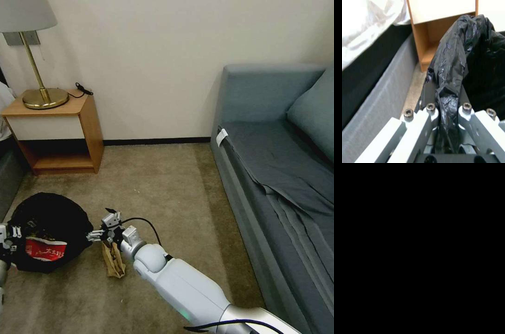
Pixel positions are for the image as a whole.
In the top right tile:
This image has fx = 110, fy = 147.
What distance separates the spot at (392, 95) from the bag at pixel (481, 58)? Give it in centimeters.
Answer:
Somewhere around 47.4 centimeters.
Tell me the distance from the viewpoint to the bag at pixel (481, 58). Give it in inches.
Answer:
Approximately 6.6 inches.
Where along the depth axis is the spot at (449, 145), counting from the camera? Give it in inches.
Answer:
Around 3.4 inches.
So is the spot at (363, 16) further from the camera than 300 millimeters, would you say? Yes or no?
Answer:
yes
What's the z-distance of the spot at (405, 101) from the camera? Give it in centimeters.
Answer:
The spot at (405, 101) sits about 67.6 centimeters away.
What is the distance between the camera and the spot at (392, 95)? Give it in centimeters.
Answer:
I'd estimate 56.5 centimeters.
